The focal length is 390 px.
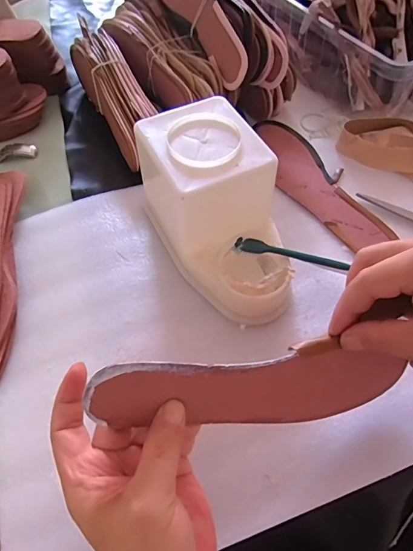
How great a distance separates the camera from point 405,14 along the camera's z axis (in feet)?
1.67

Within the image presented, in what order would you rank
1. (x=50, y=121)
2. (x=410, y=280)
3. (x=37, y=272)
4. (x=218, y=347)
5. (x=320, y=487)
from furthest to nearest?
(x=50, y=121) → (x=37, y=272) → (x=218, y=347) → (x=320, y=487) → (x=410, y=280)

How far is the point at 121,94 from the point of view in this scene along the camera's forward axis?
1.600 ft

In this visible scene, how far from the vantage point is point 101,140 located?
0.53m

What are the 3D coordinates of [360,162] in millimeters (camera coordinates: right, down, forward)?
(191, -140, 489)

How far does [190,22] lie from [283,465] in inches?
20.72

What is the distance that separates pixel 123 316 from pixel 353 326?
0.710 ft

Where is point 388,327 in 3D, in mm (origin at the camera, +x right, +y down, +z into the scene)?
(117, 33, 253)

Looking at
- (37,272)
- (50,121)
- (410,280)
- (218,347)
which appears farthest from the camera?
(50,121)

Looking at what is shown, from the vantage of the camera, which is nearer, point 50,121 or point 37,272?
point 37,272

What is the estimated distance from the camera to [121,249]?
1.402ft

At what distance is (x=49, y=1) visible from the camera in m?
0.74

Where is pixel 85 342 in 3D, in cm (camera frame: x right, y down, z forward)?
(-11.6, 6.4, 37.7)

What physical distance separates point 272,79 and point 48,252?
0.33 meters

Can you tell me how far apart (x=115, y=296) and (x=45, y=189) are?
19.1 cm

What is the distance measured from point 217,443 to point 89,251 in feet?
0.78

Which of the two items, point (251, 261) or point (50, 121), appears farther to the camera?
point (50, 121)

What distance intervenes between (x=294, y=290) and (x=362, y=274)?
0.14m

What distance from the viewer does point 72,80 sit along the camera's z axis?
2.009 ft

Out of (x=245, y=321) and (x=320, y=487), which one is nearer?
(x=320, y=487)

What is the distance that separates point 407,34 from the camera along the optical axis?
1.668 ft

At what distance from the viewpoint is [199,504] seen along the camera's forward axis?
0.27 m

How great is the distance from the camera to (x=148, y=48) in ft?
1.68
